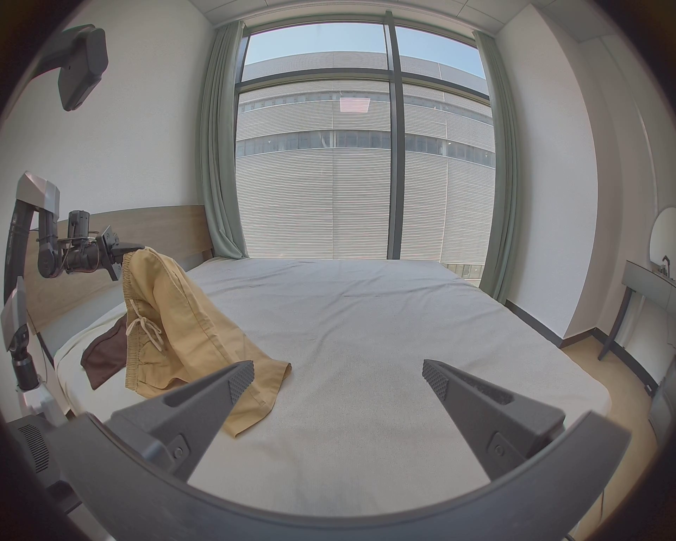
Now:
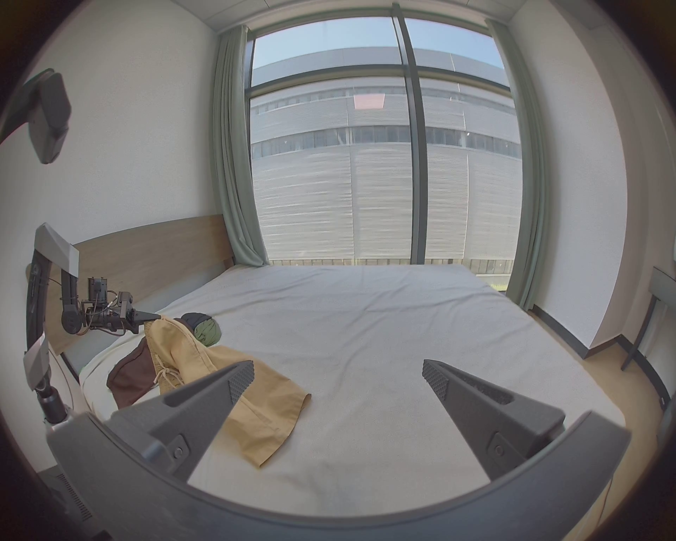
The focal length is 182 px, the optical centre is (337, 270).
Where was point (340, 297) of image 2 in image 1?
[318, 285]
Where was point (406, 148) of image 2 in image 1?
[387, 154]
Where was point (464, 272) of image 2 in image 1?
[438, 267]
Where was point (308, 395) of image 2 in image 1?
[289, 367]
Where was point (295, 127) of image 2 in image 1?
[283, 126]
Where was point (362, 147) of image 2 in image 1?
[345, 150]
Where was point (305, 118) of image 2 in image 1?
[292, 119]
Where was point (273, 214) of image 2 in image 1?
[255, 209]
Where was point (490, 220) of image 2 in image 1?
[463, 222]
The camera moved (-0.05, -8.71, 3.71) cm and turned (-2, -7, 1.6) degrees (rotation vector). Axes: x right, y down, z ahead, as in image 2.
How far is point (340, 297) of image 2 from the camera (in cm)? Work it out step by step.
In image 1: (318, 285)
Lens distortion: small
Corrected for the turn = (318, 285) rotated by (2, 7, -1.6) degrees = (341, 279)
Disparity in y = 279 - 297 = -18 px
Pixels from centre = 279 - 270 = 9 px
Depth = (focal length * move down - pixels from centre * move ahead) / disparity = (182 * (-8.71) - 9 * 3.71) / (-18) = (-1585.22 - 33.39) / (-18) = -1618.61 / (-18) = 89.9 cm
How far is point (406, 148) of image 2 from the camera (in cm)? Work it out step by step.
In image 1: (387, 154)
Lens distortion: too large to triangulate
Depth ~ 123.6 cm
